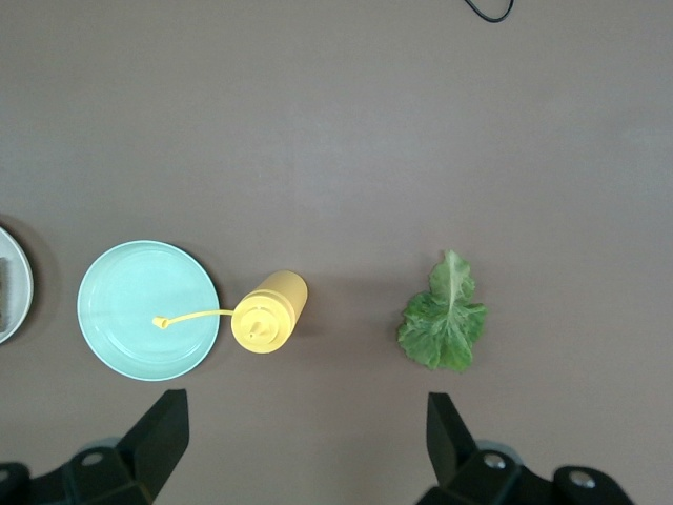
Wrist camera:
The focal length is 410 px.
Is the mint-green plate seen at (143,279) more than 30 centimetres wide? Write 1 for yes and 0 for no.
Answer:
0
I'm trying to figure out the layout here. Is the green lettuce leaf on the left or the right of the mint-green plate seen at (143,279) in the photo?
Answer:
Right.
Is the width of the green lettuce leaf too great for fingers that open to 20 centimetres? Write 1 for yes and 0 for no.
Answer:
0
